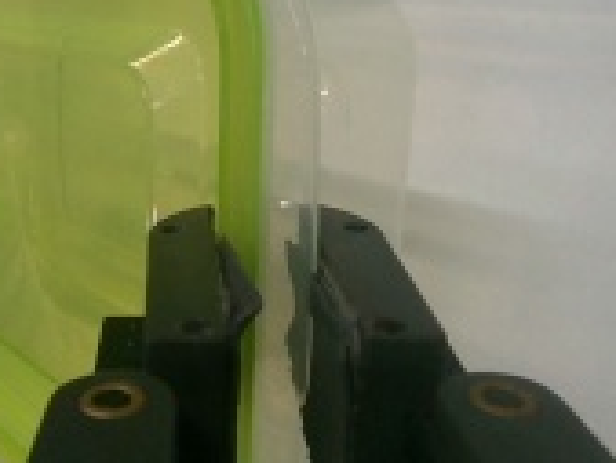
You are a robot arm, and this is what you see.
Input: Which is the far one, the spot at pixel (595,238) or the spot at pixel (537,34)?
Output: the spot at pixel (537,34)
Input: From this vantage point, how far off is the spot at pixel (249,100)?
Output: 9.0 centimeters
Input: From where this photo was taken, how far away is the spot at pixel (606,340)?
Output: 15.1 centimeters
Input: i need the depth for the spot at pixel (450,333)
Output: 16.8 centimeters
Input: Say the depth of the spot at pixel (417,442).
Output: 7.7 centimeters
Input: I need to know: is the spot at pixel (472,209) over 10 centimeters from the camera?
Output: yes
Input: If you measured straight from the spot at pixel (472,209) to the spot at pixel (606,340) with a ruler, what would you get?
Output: 4.0 centimeters
